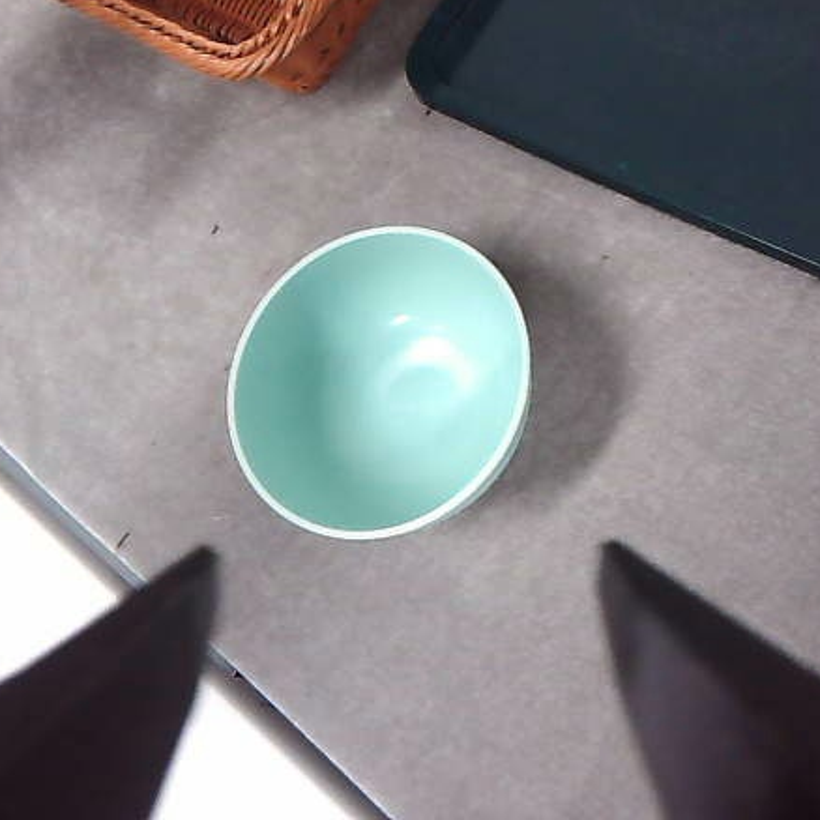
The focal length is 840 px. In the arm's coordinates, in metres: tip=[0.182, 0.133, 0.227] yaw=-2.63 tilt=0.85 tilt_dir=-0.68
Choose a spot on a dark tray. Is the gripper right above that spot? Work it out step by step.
Dark tray: pixel (774, 81)
Where the gripper would land: (626, 667)
Gap right in the image: about 0.081 m
Gap up in the image: about 0.223 m
Image right, in the arm's axes = (cos(yaw), sin(yaw)) = (cos(-2.63), sin(-2.63)) = (-0.872, -0.490)
Image up, in the arm's axes = (-sin(yaw), cos(yaw)) = (0.490, -0.872)
Move = gap right * image right + gap up * image up = 0.081 * (-0.872, -0.490) + 0.223 * (0.490, -0.872) = (0.039, -0.234) m
Target = tip + move = (0.182, 0.133) + (0.039, -0.234) = (0.221, -0.101) m
Distance to move = sqrt(0.039^2 + (-0.234)^2) = 0.237 m
Lined up (within 0.02 m)? 0.237 >= 0.02, so no
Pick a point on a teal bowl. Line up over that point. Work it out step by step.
Teal bowl: pixel (379, 388)
Where the gripper would land: (626, 667)
Gap right in the image: about -0.093 m
Gap up in the image: about 0.114 m
Image right, in the arm's axes = (cos(yaw), sin(yaw)) = (cos(-2.63), sin(-2.63)) = (-0.872, -0.490)
Image up, in the arm's axes = (-sin(yaw), cos(yaw)) = (0.490, -0.872)
Move = gap right * image right + gap up * image up = -0.093 * (-0.872, -0.490) + 0.114 * (0.490, -0.872) = (0.137, -0.054) m
Target = tip + move = (0.182, 0.133) + (0.137, -0.054) = (0.319, 0.079) m
Distance to move = sqrt(0.137^2 + (-0.054)^2) = 0.147 m
Lined up before the move (within 0.02 m)? 0.147 >= 0.02, so no
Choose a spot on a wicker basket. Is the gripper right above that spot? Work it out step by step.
Wicker basket: pixel (283, 29)
Where the gripper would land: (626, 667)
Gap right in the image: about -0.111 m
Gap up in the image: about 0.260 m
Image right, in the arm's axes = (cos(yaw), sin(yaw)) = (cos(-2.63), sin(-2.63)) = (-0.872, -0.490)
Image up, in the arm's axes = (-sin(yaw), cos(yaw)) = (0.490, -0.872)
Move = gap right * image right + gap up * image up = -0.111 * (-0.872, -0.490) + 0.260 * (0.490, -0.872) = (0.224, -0.172) m
Target = tip + move = (0.182, 0.133) + (0.224, -0.172) = (0.406, -0.039) m
Distance to move = sqrt(0.224^2 + (-0.172)^2) = 0.282 m
Lined up (within 0.02 m)? 0.282 >= 0.02, so no
